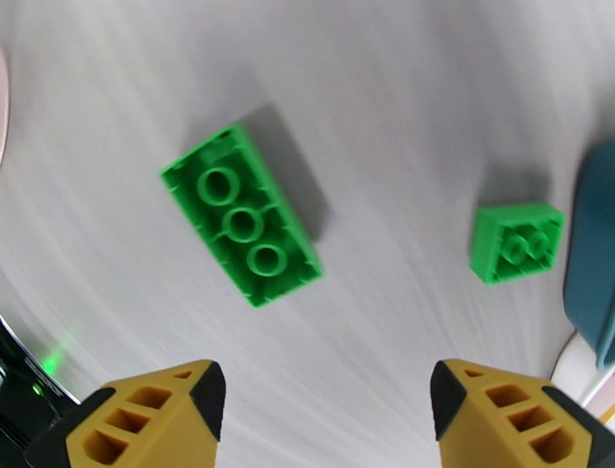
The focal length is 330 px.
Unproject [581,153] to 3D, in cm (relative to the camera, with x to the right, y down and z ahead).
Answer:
(16.1, -4.6, 13.8)

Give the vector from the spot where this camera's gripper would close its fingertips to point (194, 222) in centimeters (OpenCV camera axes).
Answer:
(-4.5, -5.1, 1.8)

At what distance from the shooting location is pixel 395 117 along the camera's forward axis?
0.12m

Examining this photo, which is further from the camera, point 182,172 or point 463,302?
point 463,302

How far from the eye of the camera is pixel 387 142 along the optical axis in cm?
12.6

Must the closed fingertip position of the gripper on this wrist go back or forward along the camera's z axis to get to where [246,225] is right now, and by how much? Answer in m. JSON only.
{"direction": "forward", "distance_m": 0.026}

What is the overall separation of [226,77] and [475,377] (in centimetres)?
13.0

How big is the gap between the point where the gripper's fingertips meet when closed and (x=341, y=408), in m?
0.12

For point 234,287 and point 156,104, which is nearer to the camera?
point 156,104

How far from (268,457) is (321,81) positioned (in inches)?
10.31

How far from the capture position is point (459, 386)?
72mm

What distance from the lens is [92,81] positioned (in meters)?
0.10

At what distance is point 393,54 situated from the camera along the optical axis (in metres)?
0.11

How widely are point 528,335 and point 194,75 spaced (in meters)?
0.26

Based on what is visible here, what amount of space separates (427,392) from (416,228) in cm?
12.9

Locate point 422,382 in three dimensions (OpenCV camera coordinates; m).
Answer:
(0.070, 0.102, 0.188)

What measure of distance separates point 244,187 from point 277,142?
23 mm

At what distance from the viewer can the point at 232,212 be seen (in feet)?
0.36

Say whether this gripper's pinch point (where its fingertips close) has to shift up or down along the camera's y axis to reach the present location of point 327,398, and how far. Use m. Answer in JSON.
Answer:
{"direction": "down", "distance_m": 0.057}

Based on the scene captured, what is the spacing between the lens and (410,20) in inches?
4.21

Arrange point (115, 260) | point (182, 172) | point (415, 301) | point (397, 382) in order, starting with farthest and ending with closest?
point (397, 382)
point (415, 301)
point (115, 260)
point (182, 172)

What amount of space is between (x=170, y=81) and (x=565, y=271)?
0.833 ft

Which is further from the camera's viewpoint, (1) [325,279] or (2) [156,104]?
(1) [325,279]

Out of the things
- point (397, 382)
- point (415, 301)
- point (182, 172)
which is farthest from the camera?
point (397, 382)

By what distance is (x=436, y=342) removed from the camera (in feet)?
0.57

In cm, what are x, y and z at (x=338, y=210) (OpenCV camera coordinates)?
(0.9, -0.8, 13.5)

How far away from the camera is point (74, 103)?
102 millimetres
